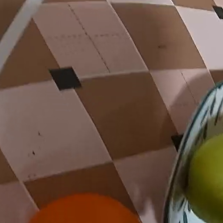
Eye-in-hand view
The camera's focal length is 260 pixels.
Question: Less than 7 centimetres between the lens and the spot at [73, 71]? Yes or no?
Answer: no

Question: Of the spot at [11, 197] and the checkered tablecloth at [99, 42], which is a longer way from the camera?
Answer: the checkered tablecloth at [99, 42]

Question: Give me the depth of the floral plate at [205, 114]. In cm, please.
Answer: approx. 14.6 centimetres

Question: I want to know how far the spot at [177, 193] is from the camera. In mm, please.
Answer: approx. 130 millimetres

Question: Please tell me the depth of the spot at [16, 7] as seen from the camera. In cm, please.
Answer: approx. 13.6 centimetres

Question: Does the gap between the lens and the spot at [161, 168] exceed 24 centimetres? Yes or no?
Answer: no

